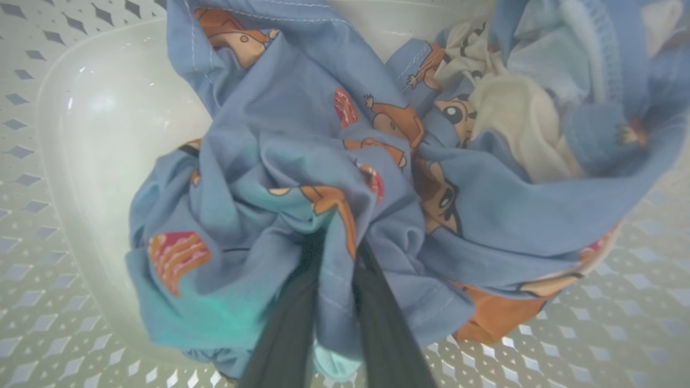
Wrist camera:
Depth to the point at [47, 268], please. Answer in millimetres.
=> 119mm.
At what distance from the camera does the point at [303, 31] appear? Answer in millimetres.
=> 131mm.
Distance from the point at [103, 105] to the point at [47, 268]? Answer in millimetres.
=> 82mm.
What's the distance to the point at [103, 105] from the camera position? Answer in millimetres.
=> 124mm.
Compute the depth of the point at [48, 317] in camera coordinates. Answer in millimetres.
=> 114mm.
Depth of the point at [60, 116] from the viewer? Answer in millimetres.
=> 114mm.
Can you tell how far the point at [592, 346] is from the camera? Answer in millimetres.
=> 111mm.
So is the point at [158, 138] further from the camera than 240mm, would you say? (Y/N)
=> N.
